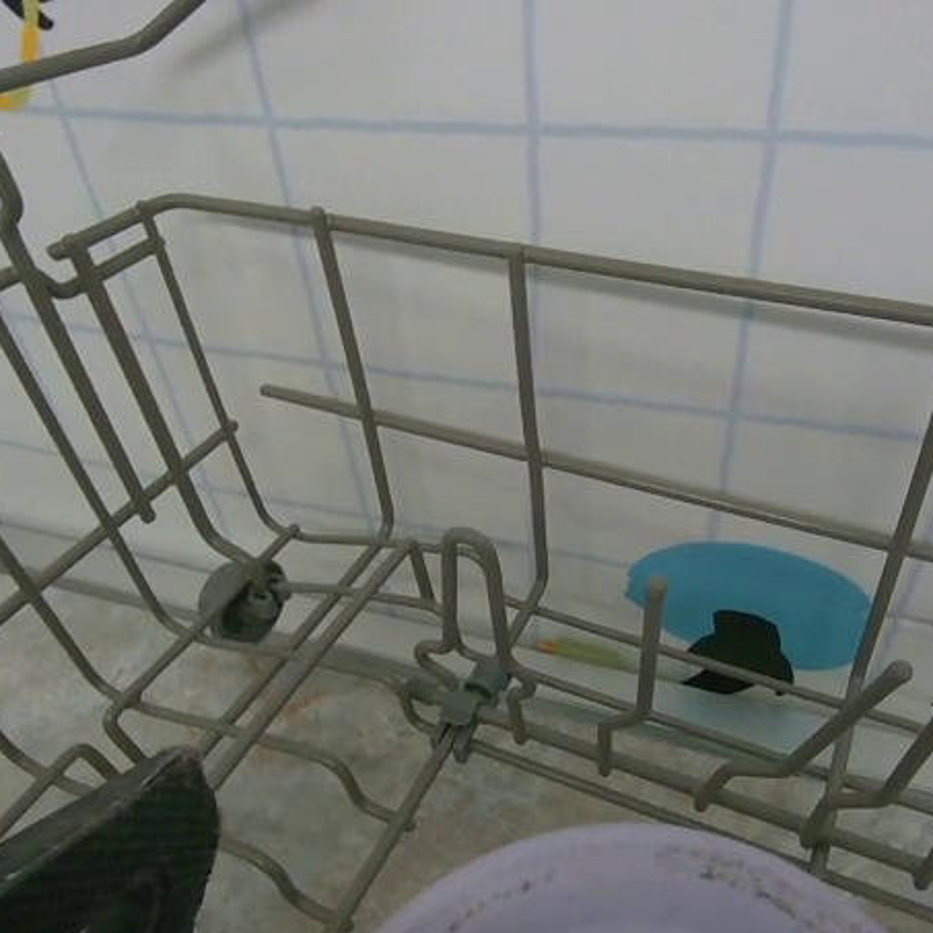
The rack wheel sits 235 millimetres from the gripper's fingertips.
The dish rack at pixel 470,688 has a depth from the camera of 253 millimetres.
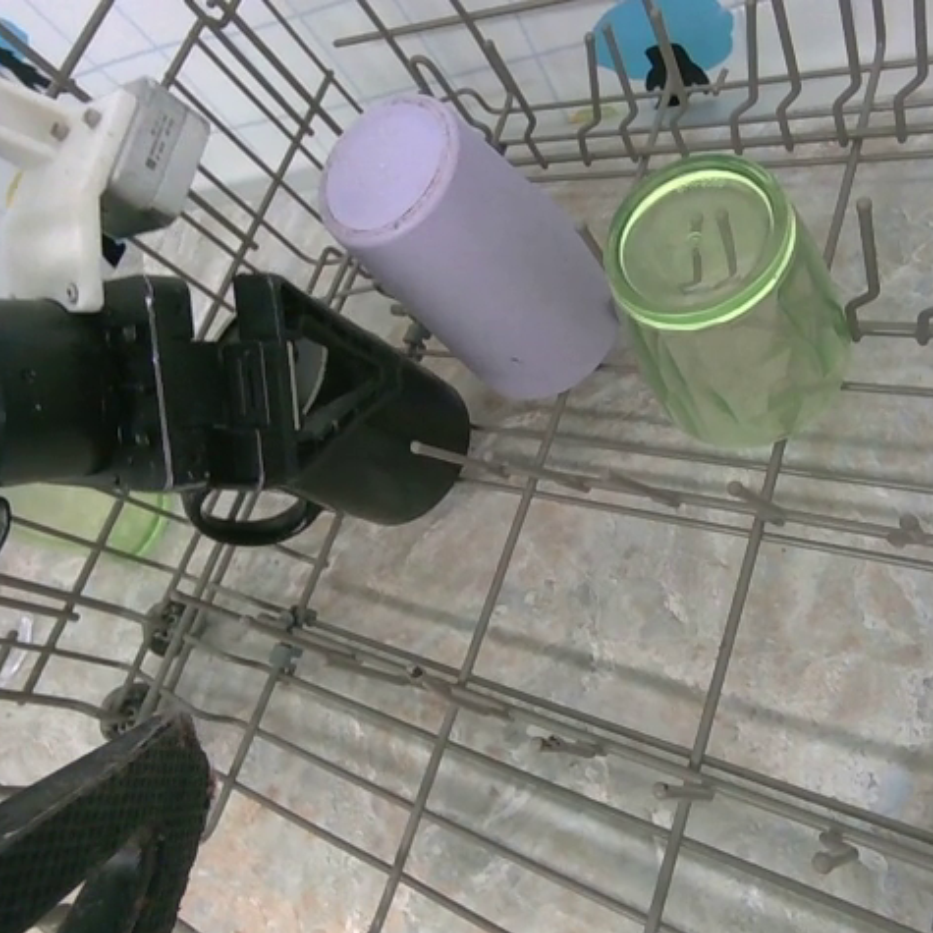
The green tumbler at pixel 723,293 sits 182 millimetres from the gripper's fingertips.
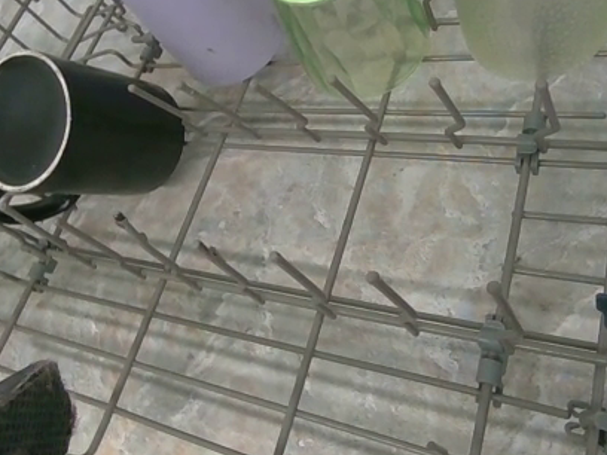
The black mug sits 270 millimetres from the gripper's fingertips.
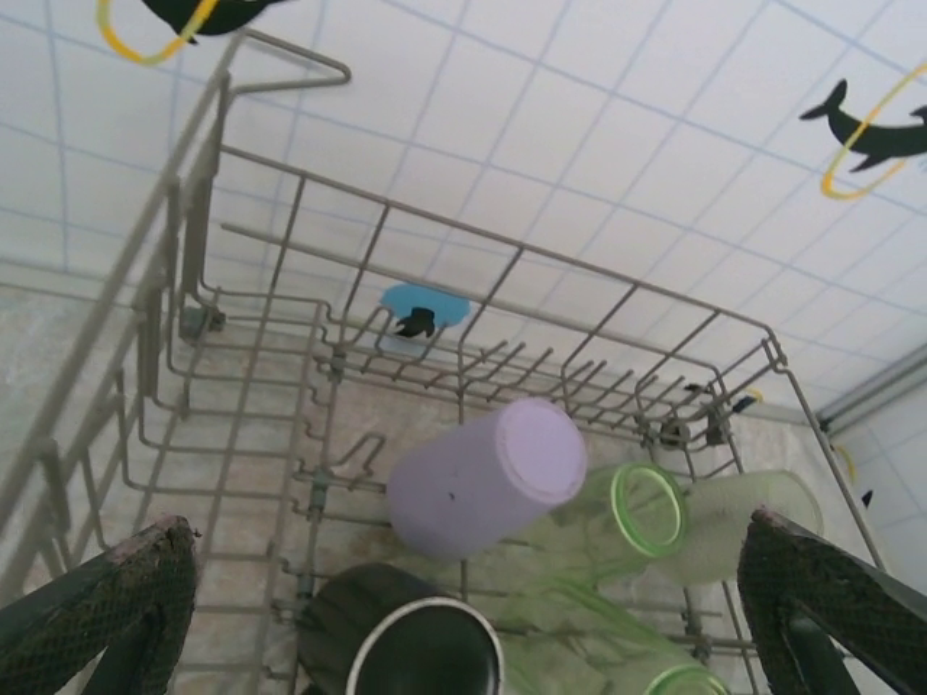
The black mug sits 188 millimetres from the gripper's fingertips.
